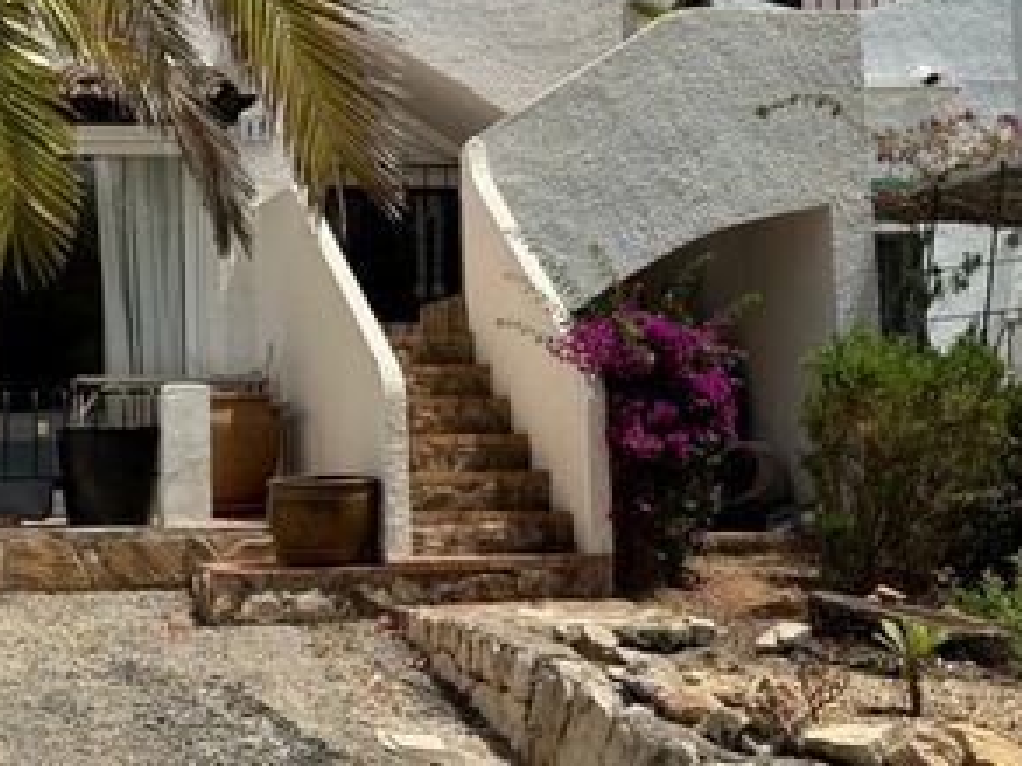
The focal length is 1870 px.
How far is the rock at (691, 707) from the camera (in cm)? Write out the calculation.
Edge pixels: (656, 690), (719, 707)
Real size ≈ 32.5 cm
Size in pixels = √((719 − 656)² + (707 − 690)²) = 65 px
Depth = focal length × real size ÷ size in pixels = 1870 × 32.5 ÷ 65 = 935.0 cm
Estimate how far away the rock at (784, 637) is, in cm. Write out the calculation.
Edge pixels: (754, 640), (813, 636)
Real size ≈ 36.1 cm
Size in pixels = √((813 − 754)² + (640 − 636)²) = 59 px
Depth = focal length × real size ÷ size in pixels = 1870 × 36.1 ÷ 59 = 1144.2 cm
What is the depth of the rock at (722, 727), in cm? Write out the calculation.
Edge pixels: (702, 720), (747, 732)
Real size ≈ 22.1 cm
Size in pixels = √((747 − 702)² + (732 − 720)²) = 47 px
Depth = focal length × real size ÷ size in pixels = 1870 × 22.1 ÷ 47 = 879.3 cm
